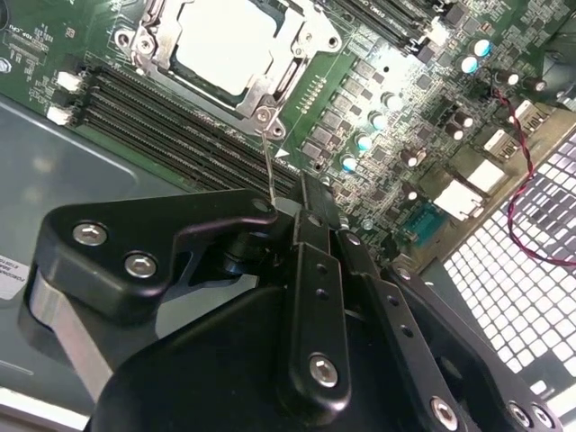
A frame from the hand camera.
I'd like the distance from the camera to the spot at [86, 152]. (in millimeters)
207 mm

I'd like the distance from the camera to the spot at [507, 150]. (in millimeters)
197 mm

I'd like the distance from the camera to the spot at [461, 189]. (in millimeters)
194 mm

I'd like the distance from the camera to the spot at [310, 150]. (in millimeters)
208 mm

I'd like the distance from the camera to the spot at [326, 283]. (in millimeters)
87 mm

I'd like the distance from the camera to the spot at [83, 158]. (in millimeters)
202 mm

